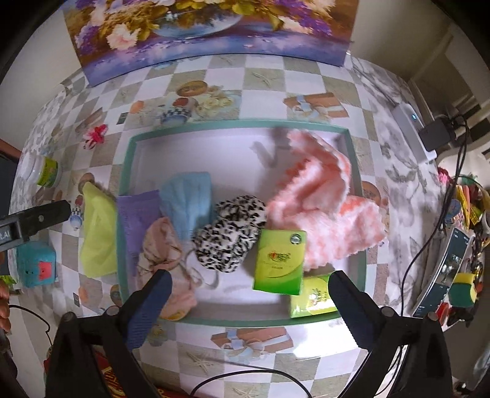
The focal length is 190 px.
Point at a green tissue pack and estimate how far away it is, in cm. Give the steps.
Location: (281, 249)
Edges: (276, 293), (284, 230)
Size in the image = √((284 - 276)² + (293 - 230)²) = 64 px
Physical size ≈ 6.2 cm
Depth = focal length × physical size / size in the image = 190 × 6.2 / 64 = 18.4 cm
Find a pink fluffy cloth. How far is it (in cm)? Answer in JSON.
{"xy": [342, 224], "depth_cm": 19.1}
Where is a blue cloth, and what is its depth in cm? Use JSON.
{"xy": [186, 194], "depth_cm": 20.2}
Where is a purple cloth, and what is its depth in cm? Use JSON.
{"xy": [138, 212], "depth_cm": 18.7}
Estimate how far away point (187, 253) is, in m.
0.207
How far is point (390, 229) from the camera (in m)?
0.214
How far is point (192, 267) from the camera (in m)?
0.210
